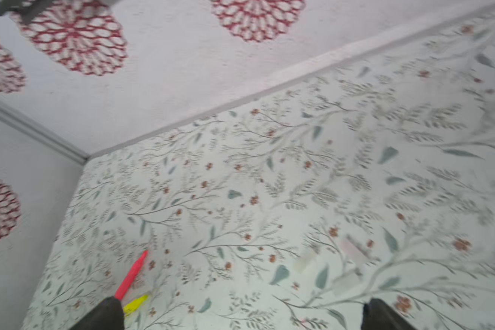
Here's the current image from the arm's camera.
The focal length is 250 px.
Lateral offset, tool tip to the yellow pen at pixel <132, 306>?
left: 19.7 centimeters

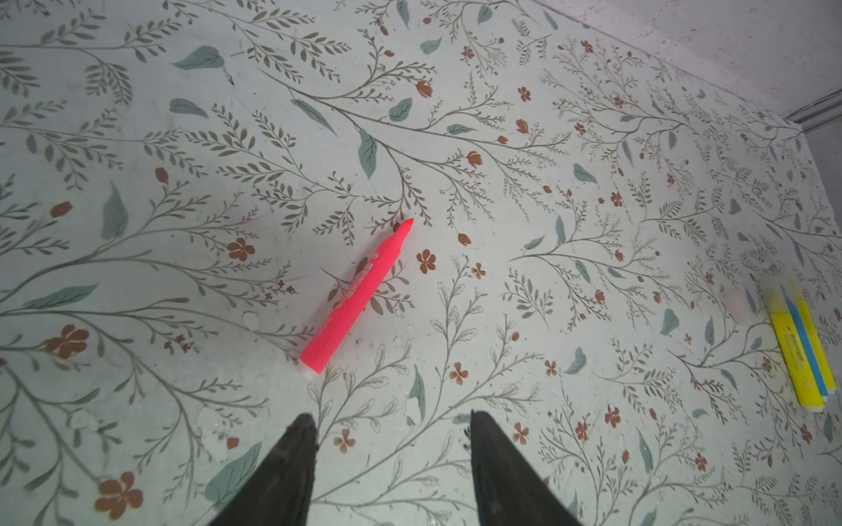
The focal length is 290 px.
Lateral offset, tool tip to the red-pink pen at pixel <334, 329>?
left: 3.6 centimeters

